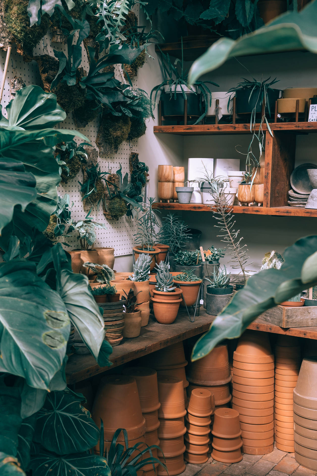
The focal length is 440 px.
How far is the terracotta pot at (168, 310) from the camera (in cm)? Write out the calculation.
Edges: (151, 300), (182, 300)
Real size ~ 15.7 cm
Size in pixels = 182 - 151 = 31 px
Distance = focal length * real size / size in pixels = 440 * 15.7 / 31 = 222.8 cm
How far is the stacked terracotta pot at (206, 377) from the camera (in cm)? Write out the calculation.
Edges: (218, 344), (218, 405)
Real size ~ 35.3 cm
Size in pixels = 405 - 344 = 61 px
Distance = focal length * real size / size in pixels = 440 * 35.3 / 61 = 254.6 cm
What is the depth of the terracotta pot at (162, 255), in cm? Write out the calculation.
Edges: (159, 243), (159, 264)
Real size ~ 12.3 cm
Size in pixels = 264 - 243 = 21 px
Distance = focal length * real size / size in pixels = 440 * 12.3 / 21 = 257.7 cm
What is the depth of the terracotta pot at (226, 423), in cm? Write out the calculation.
Edges: (226, 408), (226, 438)
Real size ~ 16.4 cm
Size in pixels = 438 - 408 = 30 px
Distance = focal length * real size / size in pixels = 440 * 16.4 / 30 = 240.5 cm
